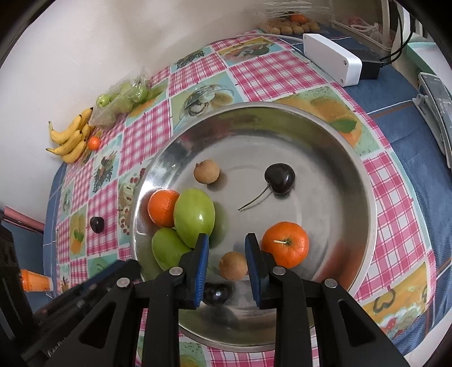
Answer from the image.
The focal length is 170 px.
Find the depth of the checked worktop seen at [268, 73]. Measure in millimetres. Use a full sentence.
From where the picture was taken, the checked worktop seen at [268, 73] is about 217 millimetres away.
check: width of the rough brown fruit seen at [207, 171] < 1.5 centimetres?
no
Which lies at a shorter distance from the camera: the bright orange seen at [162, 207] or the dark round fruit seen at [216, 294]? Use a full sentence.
For the bright orange seen at [162, 207] versus the dark round fruit seen at [216, 294], closer to the camera is the dark round fruit.
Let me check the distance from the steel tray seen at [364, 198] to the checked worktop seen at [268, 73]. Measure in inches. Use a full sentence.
The estimated distance from the checked worktop seen at [268, 73] to the steel tray seen at [364, 198] is 9.0 inches.
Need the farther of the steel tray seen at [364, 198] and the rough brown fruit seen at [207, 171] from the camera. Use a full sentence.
When the steel tray seen at [364, 198] and the rough brown fruit seen at [207, 171] are compared by camera distance, the farther is the rough brown fruit.
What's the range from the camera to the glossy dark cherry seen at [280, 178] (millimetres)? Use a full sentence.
The z-distance from the camera to the glossy dark cherry seen at [280, 178] is 142 millimetres.
